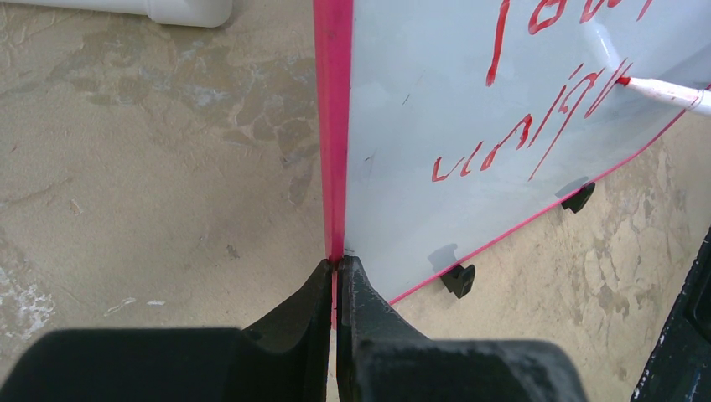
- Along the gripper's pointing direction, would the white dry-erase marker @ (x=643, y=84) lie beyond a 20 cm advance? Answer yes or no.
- No.
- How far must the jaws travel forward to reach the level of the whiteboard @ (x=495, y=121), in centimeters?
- The approach depth from the fingertips to the whiteboard @ (x=495, y=121) is about 2.4 cm.
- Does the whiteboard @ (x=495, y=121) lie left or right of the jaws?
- Measured against the claw, the whiteboard @ (x=495, y=121) lies right.
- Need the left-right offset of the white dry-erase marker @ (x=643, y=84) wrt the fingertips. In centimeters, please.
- The lateral offset of the white dry-erase marker @ (x=643, y=84) from the gripper fingertips is 14.5 cm to the right.
